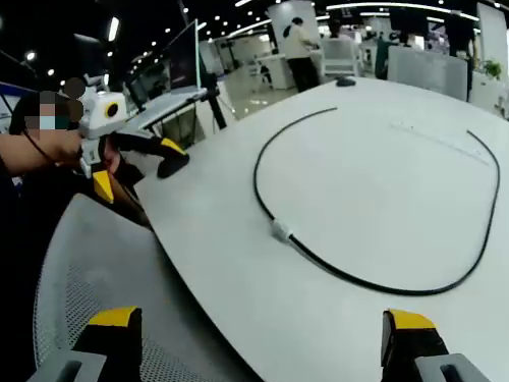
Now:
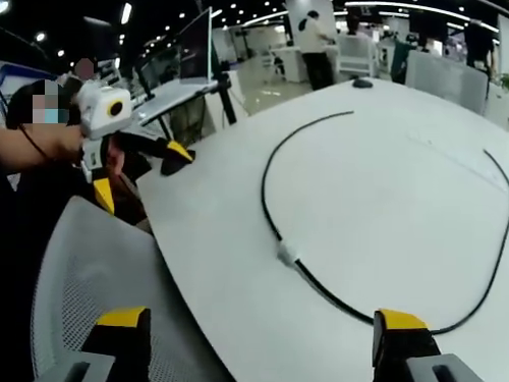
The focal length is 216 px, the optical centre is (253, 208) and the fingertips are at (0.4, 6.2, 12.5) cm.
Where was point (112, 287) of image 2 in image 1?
[114, 283]
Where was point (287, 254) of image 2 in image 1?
[281, 231]
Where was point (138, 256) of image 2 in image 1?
[139, 252]
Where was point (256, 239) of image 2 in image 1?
[250, 224]
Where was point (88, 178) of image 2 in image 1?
[87, 173]
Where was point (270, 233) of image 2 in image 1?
[263, 216]
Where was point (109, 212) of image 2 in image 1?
[109, 205]
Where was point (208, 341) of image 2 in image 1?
[213, 326]
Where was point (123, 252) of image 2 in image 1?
[124, 249]
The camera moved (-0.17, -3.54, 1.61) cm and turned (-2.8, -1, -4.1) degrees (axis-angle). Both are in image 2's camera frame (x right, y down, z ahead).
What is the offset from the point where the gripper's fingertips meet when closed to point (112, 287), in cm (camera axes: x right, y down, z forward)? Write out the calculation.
In image 1: (114, 283)
Lens distortion: too large to triangulate
Estimated depth ≈ 21.6 cm
Right of the camera ≈ -17.9 cm
Down from the camera ≈ 10.1 cm
Offset = (right, down, depth) - fingertips = (-17.9, 10.1, 21.6) - (0.4, 6.2, 12.5) = (-18.3, 3.9, 9.1) cm
Between the fingers? no
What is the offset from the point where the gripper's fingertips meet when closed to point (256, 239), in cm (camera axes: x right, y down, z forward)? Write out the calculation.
In image 1: (250, 224)
Lens distortion: small
Without the rotation = (250, 224) rotated by (2.8, 1, 4.1) degrees = (253, 213)
Parallax in y = 213 - 239 = -26 px
Pixels from centre = 213 - 208 = 5 px
Depth = (focal length · move down - pixels from centre · move ahead) / parallax = (216 · (-3.54) - 5 · 1.61) / (-26) = (-764.64 - 8.05) / (-26) = -772.69 / (-26) = 29.7 cm
Right of the camera ≈ 0.3 cm
Down from the camera ≈ 4.4 cm
Offset = (right, down, depth) - fingertips = (0.3, 4.4, 29.7) - (0.4, 6.2, 12.5) = (-0.1, -1.8, 17.2) cm
Between the fingers? no
